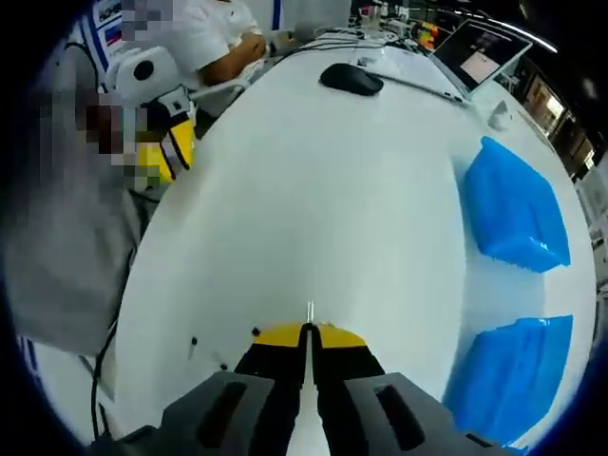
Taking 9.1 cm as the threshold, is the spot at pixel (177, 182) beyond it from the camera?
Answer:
yes
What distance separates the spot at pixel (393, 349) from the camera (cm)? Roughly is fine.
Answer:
approximately 11 cm
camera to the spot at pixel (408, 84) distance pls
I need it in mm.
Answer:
approximately 272 mm
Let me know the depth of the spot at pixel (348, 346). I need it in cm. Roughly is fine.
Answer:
approximately 8 cm
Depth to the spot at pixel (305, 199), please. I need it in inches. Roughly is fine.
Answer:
approximately 6 in
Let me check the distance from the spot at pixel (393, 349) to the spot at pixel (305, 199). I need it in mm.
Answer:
approximately 134 mm
